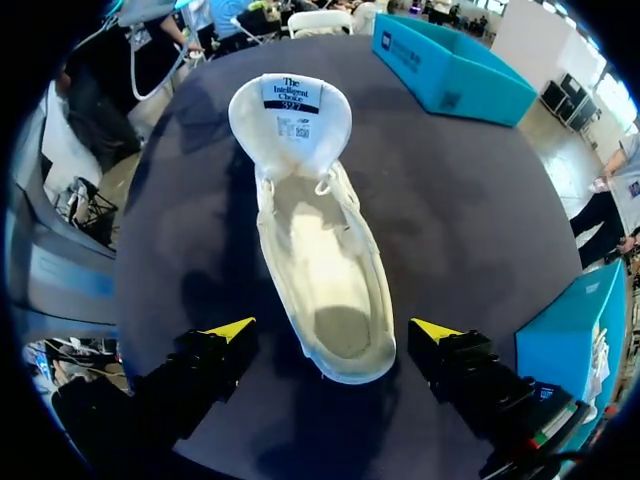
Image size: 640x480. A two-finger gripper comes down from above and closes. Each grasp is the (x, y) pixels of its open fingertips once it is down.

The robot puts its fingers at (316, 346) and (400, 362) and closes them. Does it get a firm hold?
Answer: No

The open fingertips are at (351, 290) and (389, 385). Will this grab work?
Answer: Yes

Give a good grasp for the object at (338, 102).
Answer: [[257, 248], [369, 217]]

